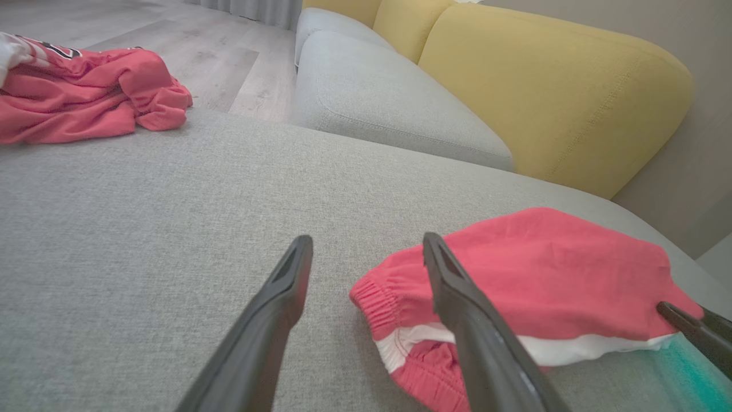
distance from camera to point (355, 121)? In meters, please. No need to be exact. Format: JSON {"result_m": 0.59}
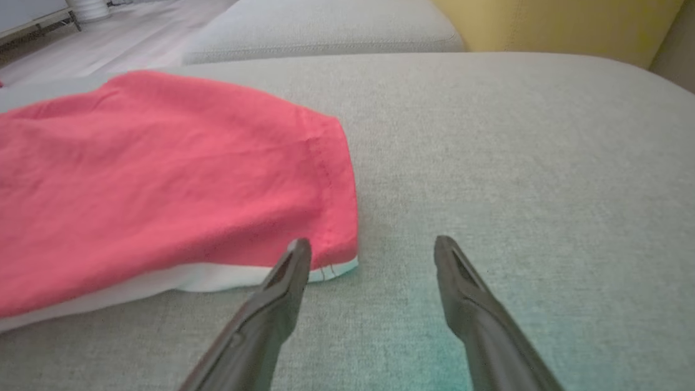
distance from camera to point (148, 128)? In meters, please. No need to be exact. Format: JSON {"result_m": 0.16}
